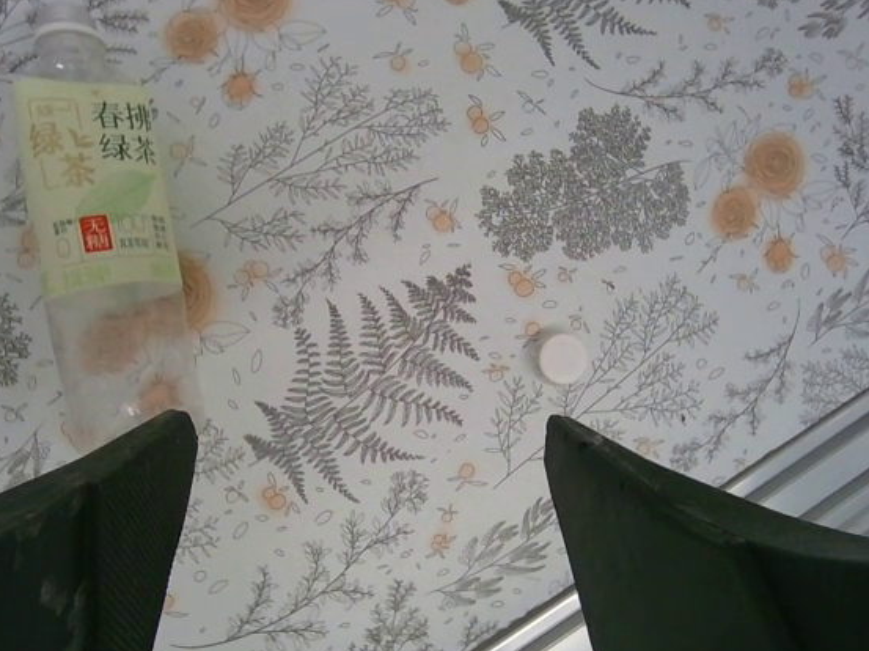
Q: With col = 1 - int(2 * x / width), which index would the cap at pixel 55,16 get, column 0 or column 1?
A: Column 1
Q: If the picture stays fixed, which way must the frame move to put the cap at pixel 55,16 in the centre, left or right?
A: Left
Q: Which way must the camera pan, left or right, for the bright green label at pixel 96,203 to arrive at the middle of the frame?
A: Left
